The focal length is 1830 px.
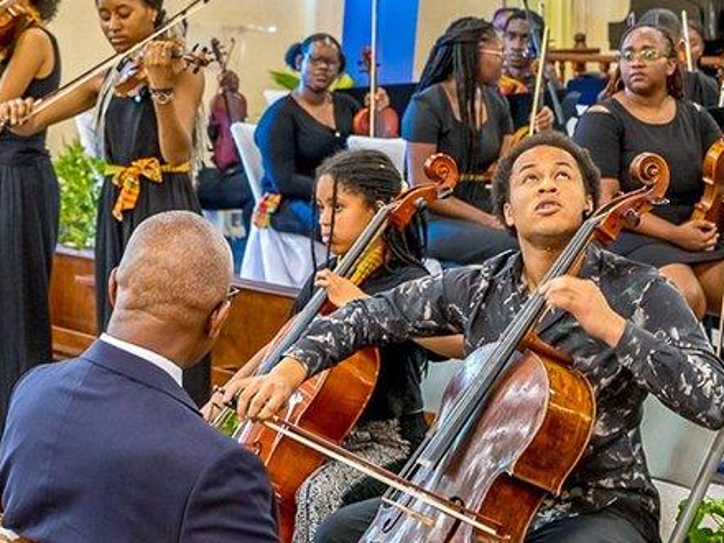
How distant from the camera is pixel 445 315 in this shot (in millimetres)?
3904

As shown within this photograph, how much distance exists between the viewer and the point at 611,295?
12.1 ft

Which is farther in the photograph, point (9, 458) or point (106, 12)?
point (106, 12)

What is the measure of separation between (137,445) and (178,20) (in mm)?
3193

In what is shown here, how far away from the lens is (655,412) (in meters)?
4.08

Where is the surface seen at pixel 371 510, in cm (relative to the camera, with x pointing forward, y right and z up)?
(378, 2, -50)

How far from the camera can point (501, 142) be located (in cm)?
713

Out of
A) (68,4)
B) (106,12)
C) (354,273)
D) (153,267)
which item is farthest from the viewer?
(68,4)

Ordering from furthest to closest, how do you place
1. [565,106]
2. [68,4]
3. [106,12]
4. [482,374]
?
[68,4] > [565,106] > [106,12] > [482,374]

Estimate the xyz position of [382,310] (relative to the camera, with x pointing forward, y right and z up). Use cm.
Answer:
(396, 4, -8)

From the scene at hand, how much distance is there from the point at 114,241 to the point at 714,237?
188 centimetres

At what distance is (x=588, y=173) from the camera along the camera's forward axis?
3.87 m

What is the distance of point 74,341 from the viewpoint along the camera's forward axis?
24.1 ft

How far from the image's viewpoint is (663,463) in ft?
13.3

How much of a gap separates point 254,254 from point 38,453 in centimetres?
543

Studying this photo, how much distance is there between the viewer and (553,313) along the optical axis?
3.70 m

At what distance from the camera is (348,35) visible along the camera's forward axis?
1290 cm

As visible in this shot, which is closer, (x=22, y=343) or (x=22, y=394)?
(x=22, y=394)

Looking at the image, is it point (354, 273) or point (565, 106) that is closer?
point (354, 273)

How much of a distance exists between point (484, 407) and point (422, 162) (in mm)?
3474

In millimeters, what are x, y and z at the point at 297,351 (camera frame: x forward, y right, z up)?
(3831, -136, -167)

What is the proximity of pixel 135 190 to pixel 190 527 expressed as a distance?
3128 mm

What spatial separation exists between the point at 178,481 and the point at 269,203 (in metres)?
5.33
